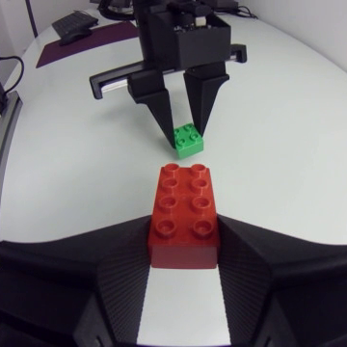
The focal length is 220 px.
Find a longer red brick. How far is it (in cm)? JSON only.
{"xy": [183, 214], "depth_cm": 10.9}
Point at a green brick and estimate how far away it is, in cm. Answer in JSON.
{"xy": [188, 142], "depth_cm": 24.4}
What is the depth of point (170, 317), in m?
0.166
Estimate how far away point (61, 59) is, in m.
0.515
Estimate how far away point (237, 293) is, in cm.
6.3
